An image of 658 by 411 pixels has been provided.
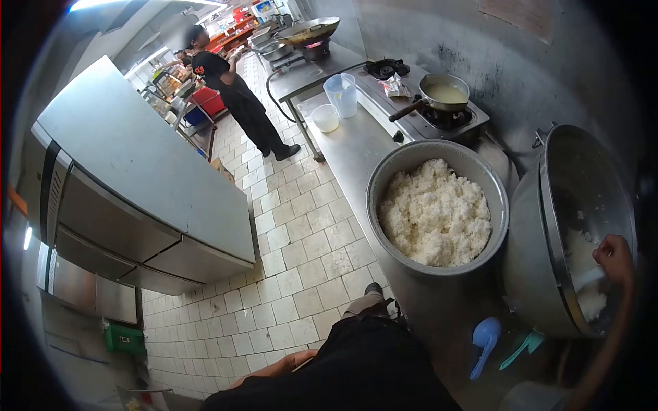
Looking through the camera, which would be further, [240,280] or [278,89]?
[240,280]

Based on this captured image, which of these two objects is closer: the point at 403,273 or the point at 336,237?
the point at 403,273

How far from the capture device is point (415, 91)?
2.486 feet

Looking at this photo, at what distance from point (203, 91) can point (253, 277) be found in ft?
8.59

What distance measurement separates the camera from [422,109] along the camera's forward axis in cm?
68.0

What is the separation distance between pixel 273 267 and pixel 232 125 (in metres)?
2.33

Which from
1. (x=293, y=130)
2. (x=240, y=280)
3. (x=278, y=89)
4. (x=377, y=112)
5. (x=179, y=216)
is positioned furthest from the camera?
(x=293, y=130)

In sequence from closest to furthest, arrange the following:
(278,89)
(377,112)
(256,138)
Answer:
1. (377,112)
2. (278,89)
3. (256,138)

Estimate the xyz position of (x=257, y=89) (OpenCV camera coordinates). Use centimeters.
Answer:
(-136.6, -215.8, 331.0)

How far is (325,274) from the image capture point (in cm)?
147.3

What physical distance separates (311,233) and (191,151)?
3.575 ft

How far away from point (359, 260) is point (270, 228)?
824 millimetres

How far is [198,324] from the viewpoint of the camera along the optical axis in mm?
1462

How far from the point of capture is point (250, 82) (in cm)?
364.3

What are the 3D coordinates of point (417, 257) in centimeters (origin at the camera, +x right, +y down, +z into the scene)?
(20.3, 12.2, 45.5)

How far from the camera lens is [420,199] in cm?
52.4

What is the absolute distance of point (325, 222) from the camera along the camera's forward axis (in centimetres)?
167.0

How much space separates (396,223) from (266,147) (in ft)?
6.35

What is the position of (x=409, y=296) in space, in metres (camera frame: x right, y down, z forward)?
(0.226, 0.263, 0.539)

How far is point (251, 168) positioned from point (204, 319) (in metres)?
1.69

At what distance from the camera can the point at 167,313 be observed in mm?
1582

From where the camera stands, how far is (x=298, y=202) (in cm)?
183.8
